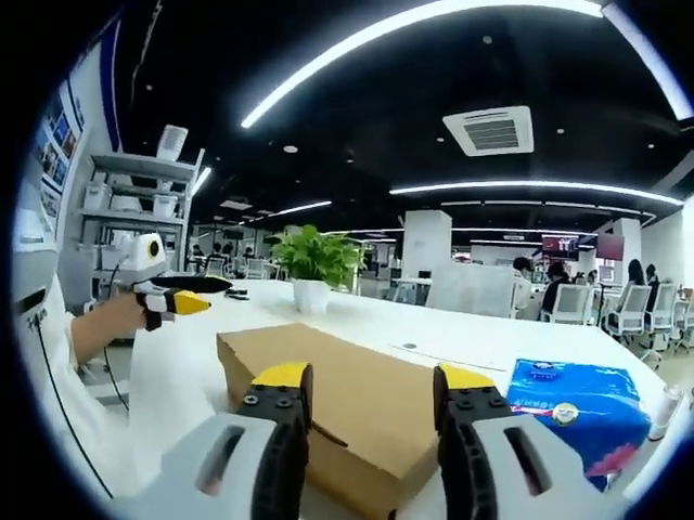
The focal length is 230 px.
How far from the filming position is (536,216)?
13.852 feet

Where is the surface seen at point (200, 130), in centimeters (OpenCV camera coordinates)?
(-239.3, -193.0, 221.5)

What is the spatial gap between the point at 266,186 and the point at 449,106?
3927 mm

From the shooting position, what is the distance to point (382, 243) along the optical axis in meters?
5.378

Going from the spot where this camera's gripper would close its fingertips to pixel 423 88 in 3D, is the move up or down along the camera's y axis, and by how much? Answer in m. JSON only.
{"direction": "up", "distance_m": 1.751}

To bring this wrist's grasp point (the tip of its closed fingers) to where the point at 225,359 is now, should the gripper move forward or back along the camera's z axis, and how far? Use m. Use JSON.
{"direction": "forward", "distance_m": 0.110}

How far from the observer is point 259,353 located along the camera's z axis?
0.728 feet

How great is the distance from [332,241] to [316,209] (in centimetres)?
481.9

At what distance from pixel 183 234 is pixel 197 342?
186.3 cm

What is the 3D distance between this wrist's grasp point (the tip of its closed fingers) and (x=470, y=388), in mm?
60

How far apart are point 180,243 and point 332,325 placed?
6.396 feet

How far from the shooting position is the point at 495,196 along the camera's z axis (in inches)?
160.92

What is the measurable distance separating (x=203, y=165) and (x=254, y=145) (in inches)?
50.79

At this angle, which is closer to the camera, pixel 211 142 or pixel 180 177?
pixel 180 177

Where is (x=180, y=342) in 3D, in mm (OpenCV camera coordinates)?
(-409, 175, 358)

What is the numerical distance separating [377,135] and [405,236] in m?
2.988

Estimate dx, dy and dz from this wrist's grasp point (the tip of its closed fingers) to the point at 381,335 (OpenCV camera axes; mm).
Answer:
(34, 154, 521)

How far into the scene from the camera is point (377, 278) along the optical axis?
5316mm

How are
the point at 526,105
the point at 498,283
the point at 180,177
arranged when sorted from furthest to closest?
the point at 180,177
the point at 526,105
the point at 498,283

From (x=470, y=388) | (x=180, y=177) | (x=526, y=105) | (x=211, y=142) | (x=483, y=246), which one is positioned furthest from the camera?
(x=483, y=246)

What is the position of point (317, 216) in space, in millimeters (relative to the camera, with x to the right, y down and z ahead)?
(-1178, -1164, 5391)

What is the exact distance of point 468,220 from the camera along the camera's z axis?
5.092 meters

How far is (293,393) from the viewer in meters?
0.070

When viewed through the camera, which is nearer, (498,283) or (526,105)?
(498,283)

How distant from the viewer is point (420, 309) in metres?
1.083

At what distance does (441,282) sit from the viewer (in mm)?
1198
